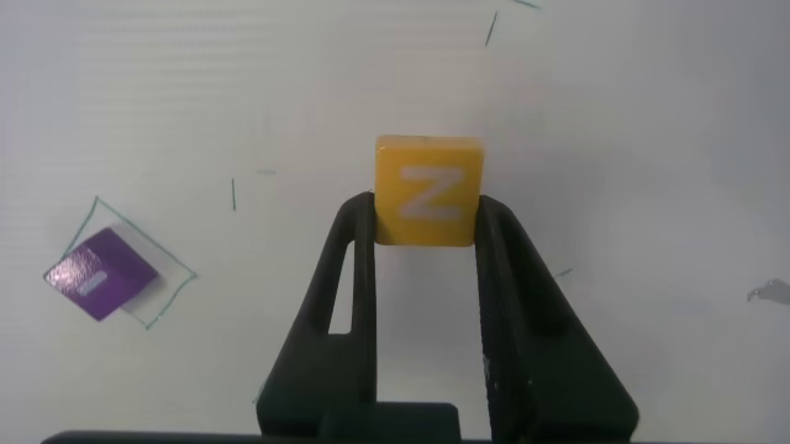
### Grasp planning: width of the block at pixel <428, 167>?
31 mm

